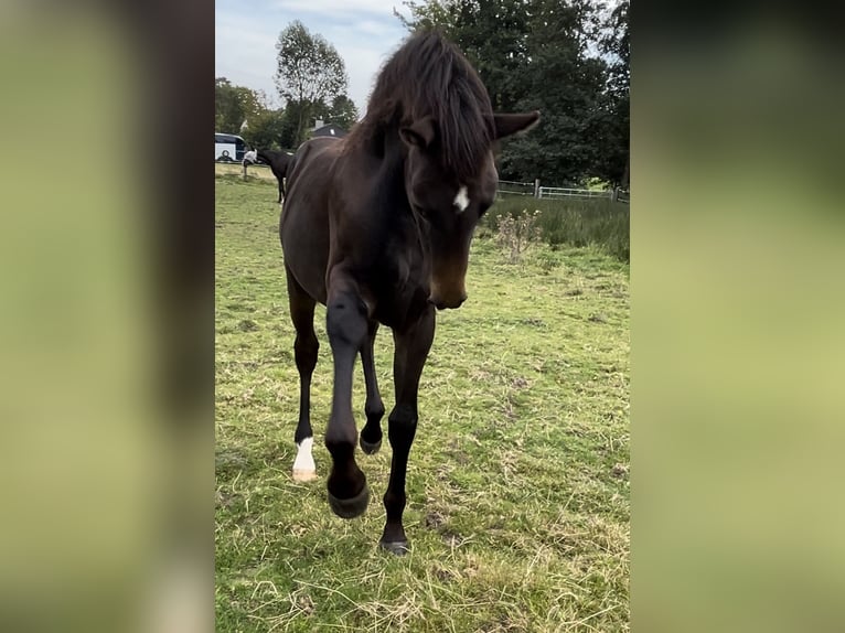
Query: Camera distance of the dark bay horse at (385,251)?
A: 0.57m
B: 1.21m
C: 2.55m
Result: C: 2.55m
